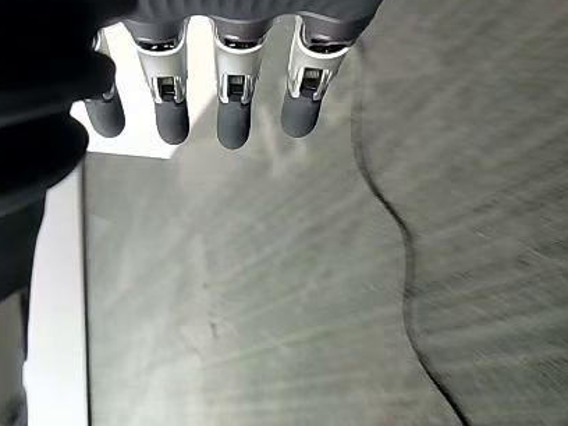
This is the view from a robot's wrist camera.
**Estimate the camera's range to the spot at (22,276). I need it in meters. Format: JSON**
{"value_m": 0.145}

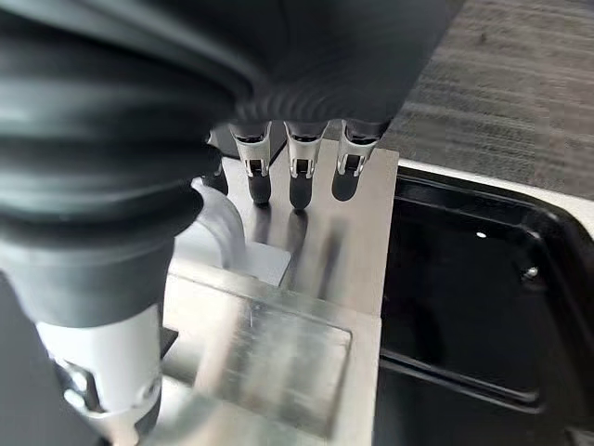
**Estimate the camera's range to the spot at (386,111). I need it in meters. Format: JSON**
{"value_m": 0.091}

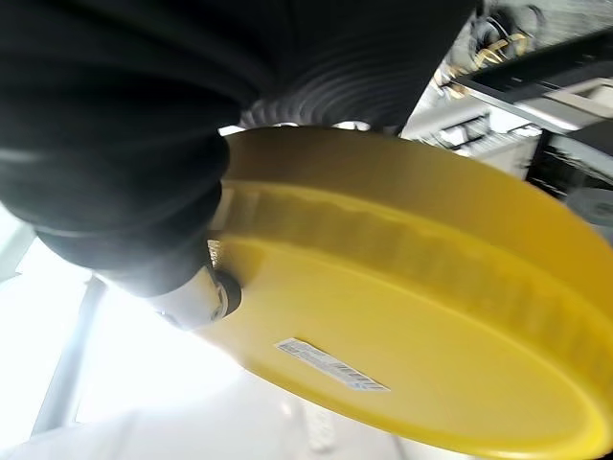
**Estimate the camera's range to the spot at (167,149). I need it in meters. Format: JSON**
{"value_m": 0.051}

